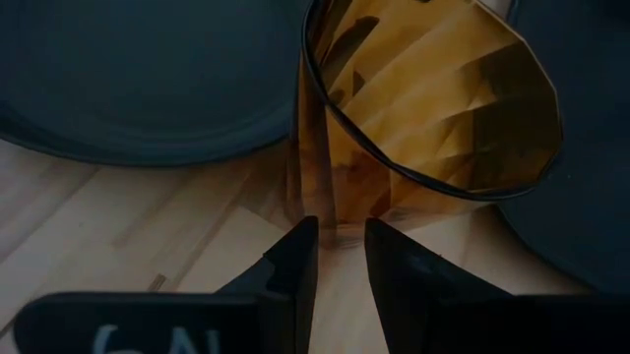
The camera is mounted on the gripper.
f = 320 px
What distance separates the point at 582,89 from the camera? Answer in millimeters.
~306 mm.

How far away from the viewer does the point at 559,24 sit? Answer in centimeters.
~35.0 cm.

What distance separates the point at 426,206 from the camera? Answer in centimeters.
~8.7 cm.

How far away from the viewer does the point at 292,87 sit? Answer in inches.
~8.5 in.

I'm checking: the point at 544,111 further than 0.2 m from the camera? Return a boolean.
False

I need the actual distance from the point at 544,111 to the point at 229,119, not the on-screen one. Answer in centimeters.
~15.9 cm.

